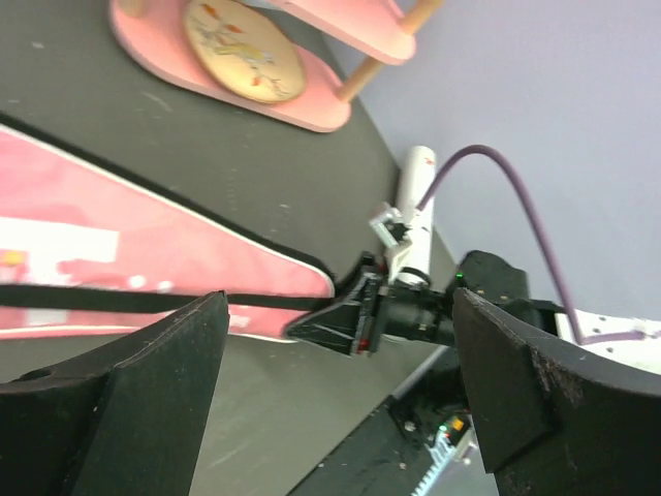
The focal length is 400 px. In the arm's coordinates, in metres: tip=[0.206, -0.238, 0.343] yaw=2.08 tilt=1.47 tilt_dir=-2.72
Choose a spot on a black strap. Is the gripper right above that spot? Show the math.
Black strap: at (14, 295)
Going straight down, the gripper lands at: (131, 421)
Offset right in the image ≈ -0.116 m
Offset up in the image ≈ 0.063 m
Image right, in the arm's axes = (cos(yaw), sin(yaw)) = (cos(2.08), sin(2.08)) = (-0.487, 0.873)
Image up, in the arm's axes = (-sin(yaw), cos(yaw)) = (-0.873, -0.487)
Move = offset right × image right + offset up × image up = -0.116 × (-0.487, 0.873) + 0.063 × (-0.873, -0.487) = (0.001, -0.132) m
Goal = tip + move = (0.206, -0.238) + (0.001, -0.132) = (0.207, -0.370) m
Distance to move = √(0.001² + (-0.132)²) = 0.132 m
Lined up (within 0.02 m)? 0.132 ≥ 0.02, so no
